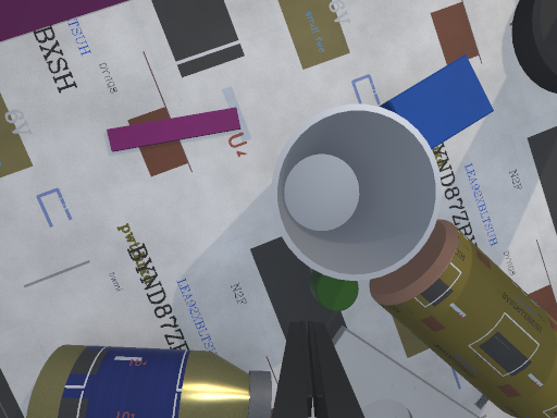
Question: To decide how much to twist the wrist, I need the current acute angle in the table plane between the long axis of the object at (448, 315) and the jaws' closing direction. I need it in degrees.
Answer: Around 41 deg

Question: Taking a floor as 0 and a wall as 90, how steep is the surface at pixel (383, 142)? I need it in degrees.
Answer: Around 80 deg

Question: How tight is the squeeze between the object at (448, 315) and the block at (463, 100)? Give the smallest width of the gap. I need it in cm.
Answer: Around 4.1 cm

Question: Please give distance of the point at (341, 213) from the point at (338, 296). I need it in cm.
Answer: Around 5.5 cm

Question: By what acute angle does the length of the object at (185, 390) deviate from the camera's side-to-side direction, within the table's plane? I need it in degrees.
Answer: Around 6 deg

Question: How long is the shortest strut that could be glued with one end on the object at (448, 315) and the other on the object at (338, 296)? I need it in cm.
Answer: Around 0.7 cm

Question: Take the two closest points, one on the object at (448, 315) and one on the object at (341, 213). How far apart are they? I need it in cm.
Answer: Around 2.0 cm

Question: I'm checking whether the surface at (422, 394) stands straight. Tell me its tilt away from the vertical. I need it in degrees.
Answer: Around 90 deg

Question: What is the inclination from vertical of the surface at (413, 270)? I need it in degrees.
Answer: Around 0 deg

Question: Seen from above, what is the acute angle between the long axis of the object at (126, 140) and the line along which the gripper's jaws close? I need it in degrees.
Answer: Around 12 deg

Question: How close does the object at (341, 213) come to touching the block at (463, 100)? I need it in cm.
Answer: Around 1.5 cm

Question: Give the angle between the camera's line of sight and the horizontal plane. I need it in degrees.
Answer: Around 83 deg

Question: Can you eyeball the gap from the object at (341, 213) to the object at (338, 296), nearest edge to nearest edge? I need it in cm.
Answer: Around 1.6 cm

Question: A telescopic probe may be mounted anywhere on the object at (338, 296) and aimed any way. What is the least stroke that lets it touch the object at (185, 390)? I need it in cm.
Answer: Around 5.2 cm

